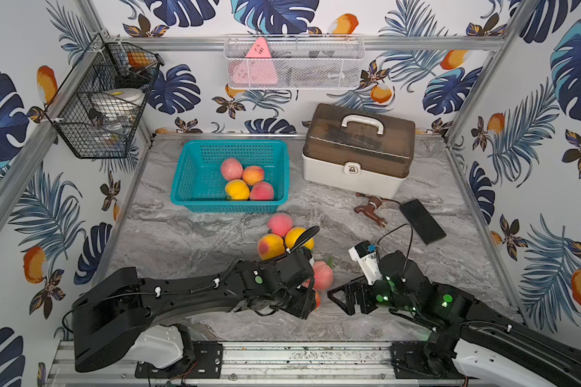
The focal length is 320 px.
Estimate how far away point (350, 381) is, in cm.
74.6
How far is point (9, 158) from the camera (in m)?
0.642
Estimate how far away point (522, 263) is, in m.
0.886
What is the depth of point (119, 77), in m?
0.985
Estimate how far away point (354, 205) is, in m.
1.043
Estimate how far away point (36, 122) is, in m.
0.707
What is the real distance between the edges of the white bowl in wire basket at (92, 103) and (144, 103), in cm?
12.8
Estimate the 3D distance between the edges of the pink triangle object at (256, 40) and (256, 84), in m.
0.124
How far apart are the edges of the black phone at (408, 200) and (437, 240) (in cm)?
14.4
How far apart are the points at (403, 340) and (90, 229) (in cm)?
90.4
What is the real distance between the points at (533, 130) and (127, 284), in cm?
102.0
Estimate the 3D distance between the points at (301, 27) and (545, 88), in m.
0.665
